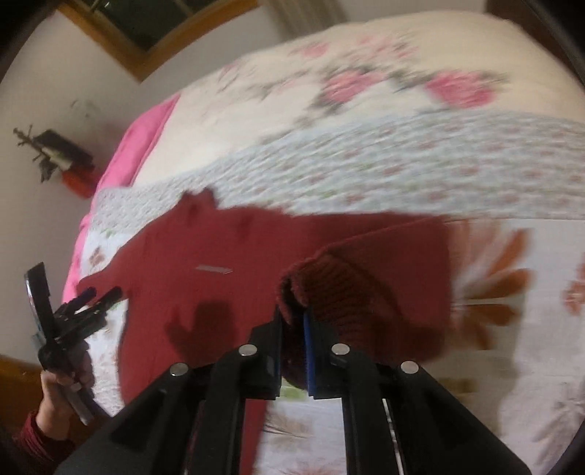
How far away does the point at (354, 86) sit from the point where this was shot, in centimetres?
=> The camera is 35.9 centimetres from the point at (354, 86).
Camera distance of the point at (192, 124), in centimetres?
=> It's 62.7 centimetres away.
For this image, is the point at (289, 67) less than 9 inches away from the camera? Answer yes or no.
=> No
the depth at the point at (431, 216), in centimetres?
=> Close to 20.8 centimetres.
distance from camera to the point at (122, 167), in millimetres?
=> Depth: 681 millimetres.
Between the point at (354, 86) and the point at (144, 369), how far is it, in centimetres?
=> 76.4 centimetres or so.
